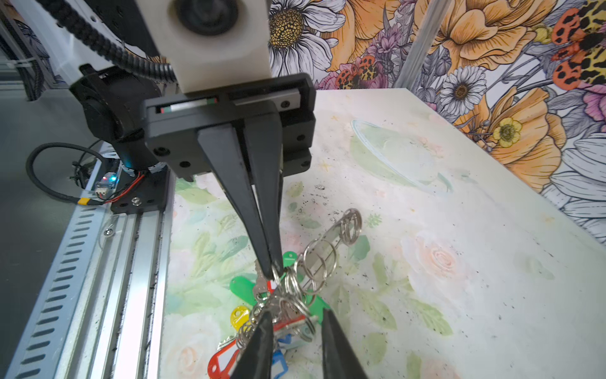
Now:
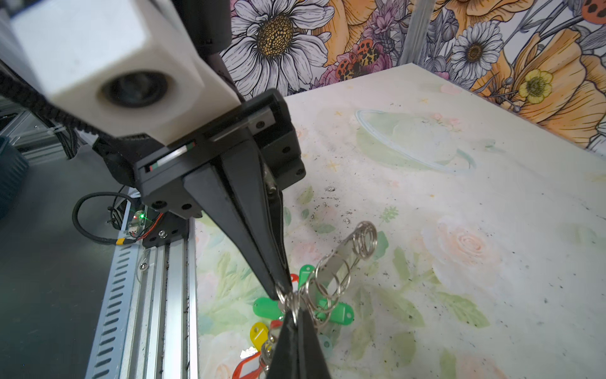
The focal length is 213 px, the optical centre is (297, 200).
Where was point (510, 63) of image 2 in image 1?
[490, 107]
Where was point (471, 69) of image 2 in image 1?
[456, 106]
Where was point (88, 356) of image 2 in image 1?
[25, 322]
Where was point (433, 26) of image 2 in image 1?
[429, 59]
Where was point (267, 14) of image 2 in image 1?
[281, 4]
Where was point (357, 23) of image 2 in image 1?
[364, 38]
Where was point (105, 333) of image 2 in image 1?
[51, 299]
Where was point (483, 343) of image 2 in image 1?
[446, 350]
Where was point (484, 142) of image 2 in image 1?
[461, 171]
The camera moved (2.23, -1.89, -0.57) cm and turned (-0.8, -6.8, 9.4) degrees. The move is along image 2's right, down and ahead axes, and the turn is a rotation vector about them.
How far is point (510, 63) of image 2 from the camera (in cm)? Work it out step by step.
In image 1: (490, 107)
Lens distortion: small, but non-square pixels can throw off triangulation
Depth by eye ≈ 48.7 cm
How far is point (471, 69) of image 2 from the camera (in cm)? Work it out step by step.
In image 1: (456, 106)
Lens distortion: small, but non-square pixels can throw off triangulation
Depth by eye ≈ 56.8 cm
